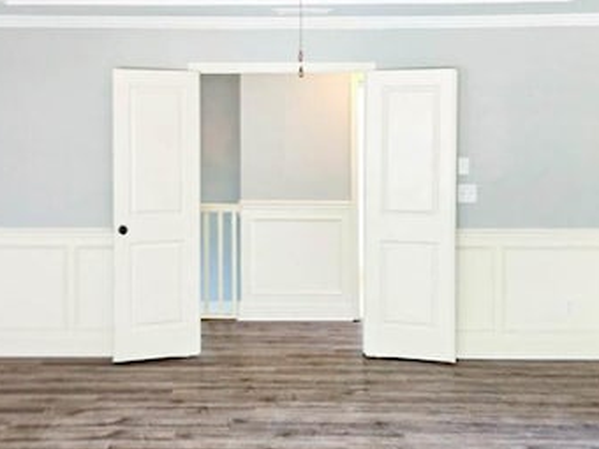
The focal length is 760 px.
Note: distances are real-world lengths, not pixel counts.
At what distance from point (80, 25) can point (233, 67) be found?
1125 mm

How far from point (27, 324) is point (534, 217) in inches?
146

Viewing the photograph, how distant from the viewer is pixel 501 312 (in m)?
5.68

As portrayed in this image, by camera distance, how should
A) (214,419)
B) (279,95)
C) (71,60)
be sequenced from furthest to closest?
(279,95)
(71,60)
(214,419)

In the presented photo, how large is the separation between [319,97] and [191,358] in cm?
253

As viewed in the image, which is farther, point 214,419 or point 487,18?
point 487,18

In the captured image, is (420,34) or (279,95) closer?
(420,34)

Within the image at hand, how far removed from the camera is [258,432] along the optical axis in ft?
13.5

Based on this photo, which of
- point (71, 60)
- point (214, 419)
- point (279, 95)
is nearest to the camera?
point (214, 419)

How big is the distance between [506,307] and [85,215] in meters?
3.09

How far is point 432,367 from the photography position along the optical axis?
543 centimetres

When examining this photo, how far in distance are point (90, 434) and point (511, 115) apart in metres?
3.57

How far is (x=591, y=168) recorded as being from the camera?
562 cm

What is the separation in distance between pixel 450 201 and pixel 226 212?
2213 millimetres

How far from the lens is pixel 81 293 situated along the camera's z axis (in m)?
5.38

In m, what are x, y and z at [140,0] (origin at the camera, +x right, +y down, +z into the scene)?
(-1.01, -1.42, 4.69)

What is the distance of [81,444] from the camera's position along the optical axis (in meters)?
3.86

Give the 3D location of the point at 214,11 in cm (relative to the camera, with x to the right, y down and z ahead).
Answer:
(-57, -142, 495)

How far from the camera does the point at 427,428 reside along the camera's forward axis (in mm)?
4257

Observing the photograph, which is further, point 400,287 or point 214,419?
point 400,287

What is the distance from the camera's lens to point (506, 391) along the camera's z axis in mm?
4942

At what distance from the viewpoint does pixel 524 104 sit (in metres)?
5.55

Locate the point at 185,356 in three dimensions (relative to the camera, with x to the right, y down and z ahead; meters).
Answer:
(-0.82, 0.95, 5.47)
